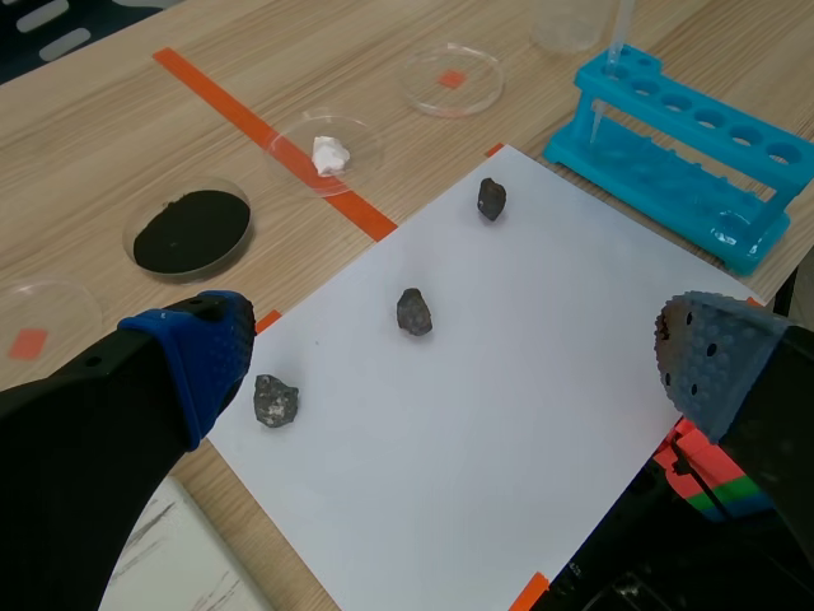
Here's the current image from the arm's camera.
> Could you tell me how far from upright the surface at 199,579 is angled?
Roughly 88°
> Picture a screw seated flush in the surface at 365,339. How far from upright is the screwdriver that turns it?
Roughly 1°
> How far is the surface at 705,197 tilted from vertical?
Roughly 87°
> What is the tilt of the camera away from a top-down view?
Roughly 32°
